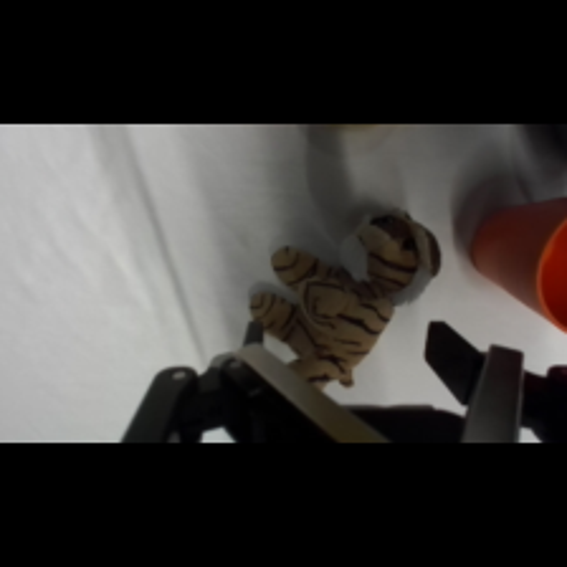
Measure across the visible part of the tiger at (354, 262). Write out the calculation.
Actual size ≈ 11.7 cm
Endpoints: (291, 348), (393, 212)
Size in pixels = √((393 - 291)² + (348 - 212)²) = 170 px
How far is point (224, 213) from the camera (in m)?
0.232
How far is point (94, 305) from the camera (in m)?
0.253
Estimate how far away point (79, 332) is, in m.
0.260
